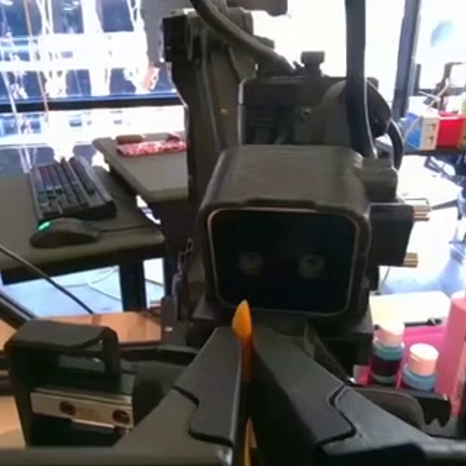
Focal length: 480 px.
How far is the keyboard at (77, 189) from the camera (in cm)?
101.3
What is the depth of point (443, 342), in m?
0.52
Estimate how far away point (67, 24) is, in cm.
308.4
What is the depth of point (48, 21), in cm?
306.4
